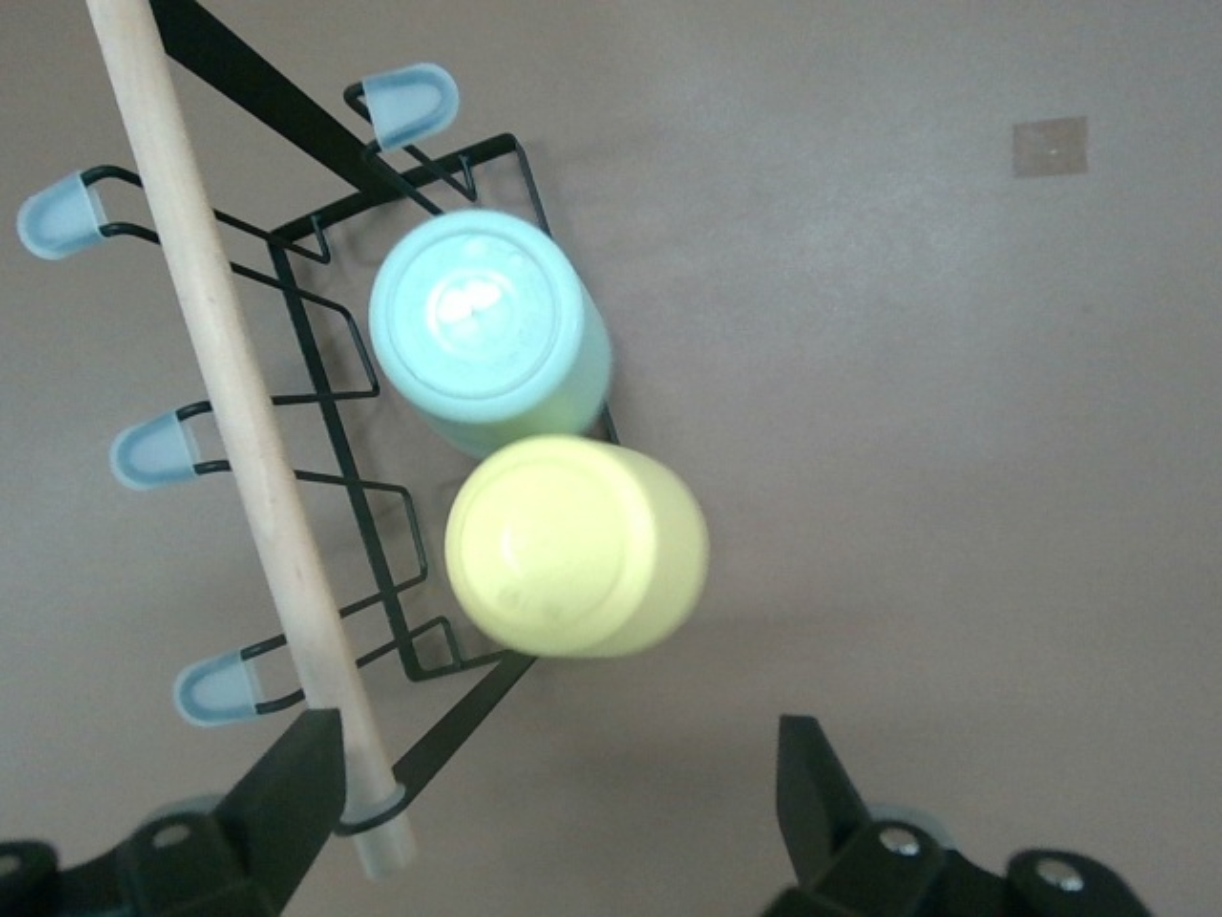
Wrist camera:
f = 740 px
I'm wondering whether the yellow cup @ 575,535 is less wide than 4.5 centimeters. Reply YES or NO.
NO
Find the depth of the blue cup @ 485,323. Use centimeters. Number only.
18.9
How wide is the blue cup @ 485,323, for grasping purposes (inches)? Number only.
2.2
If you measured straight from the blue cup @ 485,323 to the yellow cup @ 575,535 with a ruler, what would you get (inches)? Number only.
2.3
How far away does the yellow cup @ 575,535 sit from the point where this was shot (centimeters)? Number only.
17.5
